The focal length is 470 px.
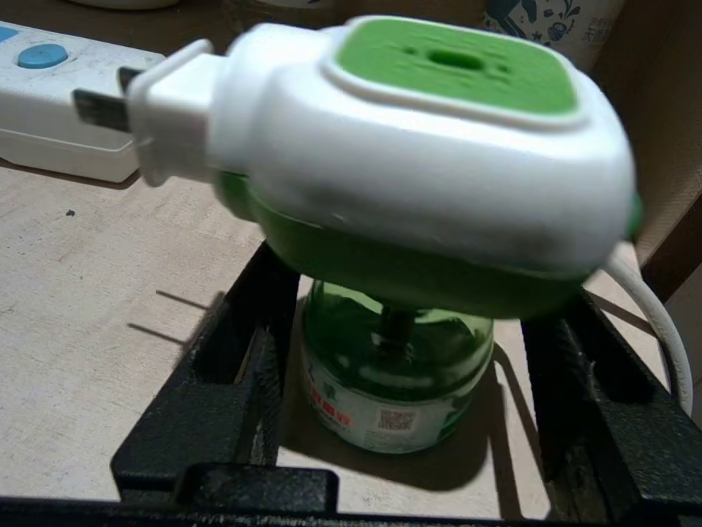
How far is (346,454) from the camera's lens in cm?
12.0

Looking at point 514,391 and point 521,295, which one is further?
point 514,391

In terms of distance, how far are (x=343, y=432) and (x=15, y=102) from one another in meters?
0.148

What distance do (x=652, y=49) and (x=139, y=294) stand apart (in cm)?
28.5

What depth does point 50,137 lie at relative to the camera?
6.36 inches

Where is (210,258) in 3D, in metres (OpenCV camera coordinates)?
(-0.047, -0.002, 0.159)

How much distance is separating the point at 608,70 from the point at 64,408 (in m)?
0.320

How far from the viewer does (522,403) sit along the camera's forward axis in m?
0.138

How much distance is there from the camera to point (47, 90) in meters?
0.155

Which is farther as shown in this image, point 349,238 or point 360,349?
point 360,349

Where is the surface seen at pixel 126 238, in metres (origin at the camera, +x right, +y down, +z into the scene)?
(-0.075, -0.008, 0.158)

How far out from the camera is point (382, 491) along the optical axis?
0.376ft

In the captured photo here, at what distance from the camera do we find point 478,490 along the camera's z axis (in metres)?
0.118

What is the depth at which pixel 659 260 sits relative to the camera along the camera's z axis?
185mm

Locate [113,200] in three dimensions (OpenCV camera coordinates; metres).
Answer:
(-0.085, -0.022, 0.169)

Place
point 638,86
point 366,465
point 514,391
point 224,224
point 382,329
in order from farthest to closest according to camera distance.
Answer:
point 638,86
point 224,224
point 514,391
point 366,465
point 382,329

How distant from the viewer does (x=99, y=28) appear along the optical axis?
0.266 metres

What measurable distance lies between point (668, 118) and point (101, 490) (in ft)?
0.836

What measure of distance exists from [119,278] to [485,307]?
0.121 meters

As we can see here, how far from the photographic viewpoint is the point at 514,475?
0.401 feet

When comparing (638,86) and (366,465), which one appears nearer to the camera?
(366,465)

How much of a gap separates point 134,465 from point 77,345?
80 mm

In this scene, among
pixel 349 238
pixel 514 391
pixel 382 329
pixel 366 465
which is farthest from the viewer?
pixel 514 391
